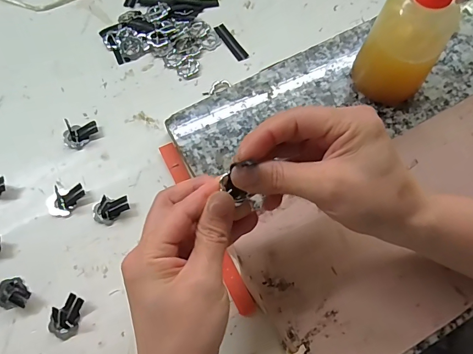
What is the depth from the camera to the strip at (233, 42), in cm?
41.5
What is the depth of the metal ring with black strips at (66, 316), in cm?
30.1
